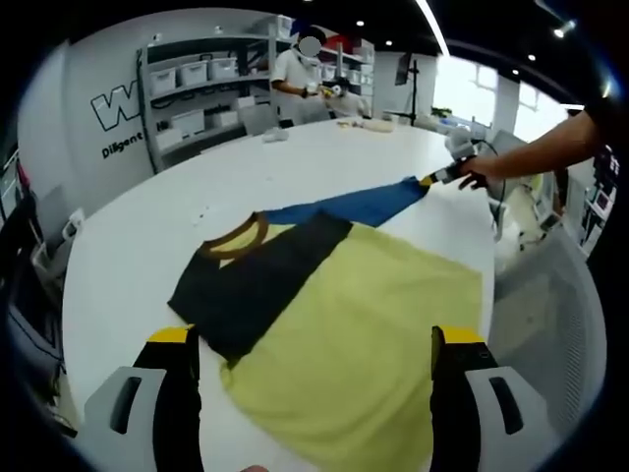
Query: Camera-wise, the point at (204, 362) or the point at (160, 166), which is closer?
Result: the point at (204, 362)
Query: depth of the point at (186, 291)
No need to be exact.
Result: about 10 in
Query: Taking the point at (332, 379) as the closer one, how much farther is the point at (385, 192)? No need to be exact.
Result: about 13 in
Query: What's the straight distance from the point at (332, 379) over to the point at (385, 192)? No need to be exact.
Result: about 17 in
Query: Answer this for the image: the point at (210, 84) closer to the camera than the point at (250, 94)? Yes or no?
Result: yes
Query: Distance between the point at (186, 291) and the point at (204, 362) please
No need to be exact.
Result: about 4 in
